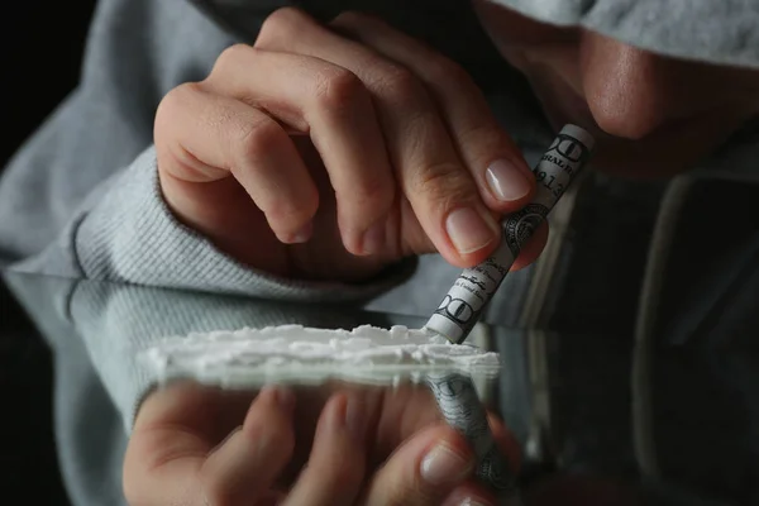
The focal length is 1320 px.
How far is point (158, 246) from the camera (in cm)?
42.3
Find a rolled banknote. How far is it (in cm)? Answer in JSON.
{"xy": [514, 237], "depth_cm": 35.1}
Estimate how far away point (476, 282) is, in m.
0.343
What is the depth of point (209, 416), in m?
0.264
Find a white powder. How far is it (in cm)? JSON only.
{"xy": [314, 356], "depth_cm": 29.9}
